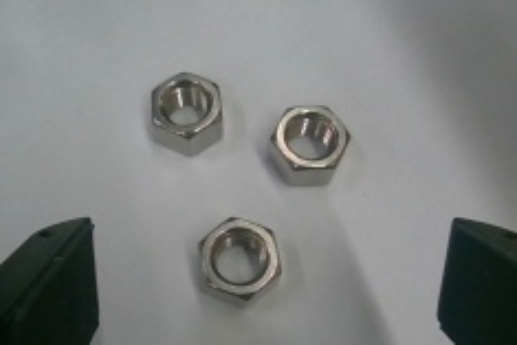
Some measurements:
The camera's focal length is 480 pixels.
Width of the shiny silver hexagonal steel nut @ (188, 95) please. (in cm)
Approx. 2.0cm.
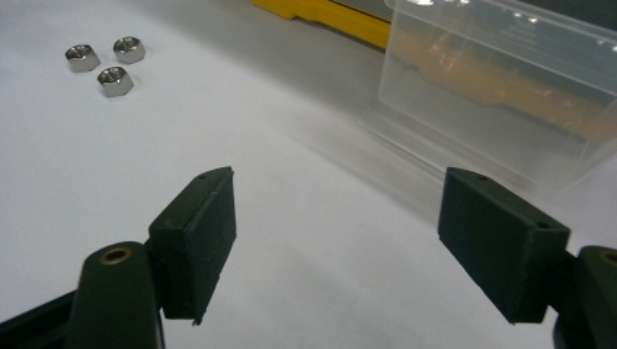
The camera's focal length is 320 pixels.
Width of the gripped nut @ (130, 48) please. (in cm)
Approx. 2.3cm.
